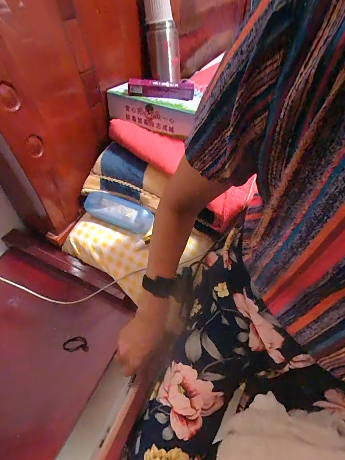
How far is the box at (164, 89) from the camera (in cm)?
53.1
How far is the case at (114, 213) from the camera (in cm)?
56.2
